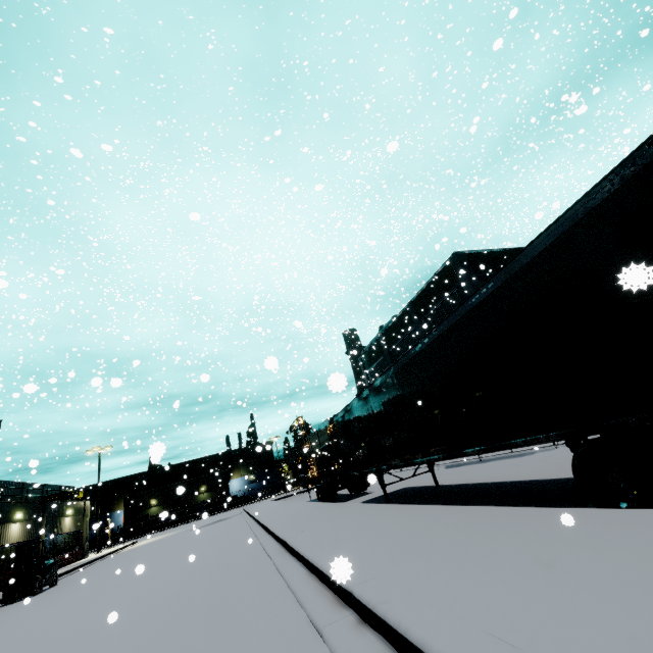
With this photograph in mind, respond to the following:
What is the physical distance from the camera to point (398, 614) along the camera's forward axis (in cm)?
261

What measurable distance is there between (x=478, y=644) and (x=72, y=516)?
3969cm

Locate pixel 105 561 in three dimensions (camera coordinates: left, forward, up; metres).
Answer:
(15.30, 22.61, -16.29)

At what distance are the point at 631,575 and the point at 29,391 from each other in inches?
234

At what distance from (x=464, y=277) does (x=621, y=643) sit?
28019 mm

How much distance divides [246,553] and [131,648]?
5303 millimetres

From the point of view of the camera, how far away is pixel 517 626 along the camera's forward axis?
2.09 metres

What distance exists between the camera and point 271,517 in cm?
1509

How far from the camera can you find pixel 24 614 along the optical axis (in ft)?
33.6

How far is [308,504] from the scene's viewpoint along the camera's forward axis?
53.6ft

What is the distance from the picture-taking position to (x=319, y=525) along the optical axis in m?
8.59

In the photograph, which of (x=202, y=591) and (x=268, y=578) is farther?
(x=202, y=591)

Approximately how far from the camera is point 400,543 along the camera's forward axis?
4711mm

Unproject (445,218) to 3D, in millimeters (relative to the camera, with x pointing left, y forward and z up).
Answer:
(-3953, 10859, 3580)

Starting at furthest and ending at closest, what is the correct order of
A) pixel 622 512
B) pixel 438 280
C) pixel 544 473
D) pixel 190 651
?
1. pixel 438 280
2. pixel 544 473
3. pixel 190 651
4. pixel 622 512

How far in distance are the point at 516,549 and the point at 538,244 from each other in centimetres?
410

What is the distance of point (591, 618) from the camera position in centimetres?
196

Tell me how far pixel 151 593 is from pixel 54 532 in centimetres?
2754

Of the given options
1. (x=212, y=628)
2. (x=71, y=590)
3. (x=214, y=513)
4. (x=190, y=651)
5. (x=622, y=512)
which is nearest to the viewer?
(x=622, y=512)

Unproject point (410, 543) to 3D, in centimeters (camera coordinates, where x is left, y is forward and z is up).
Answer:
(-118, 458, -304)

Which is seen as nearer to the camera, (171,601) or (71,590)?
(171,601)

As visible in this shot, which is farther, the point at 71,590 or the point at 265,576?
the point at 71,590

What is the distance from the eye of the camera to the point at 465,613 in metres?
2.41
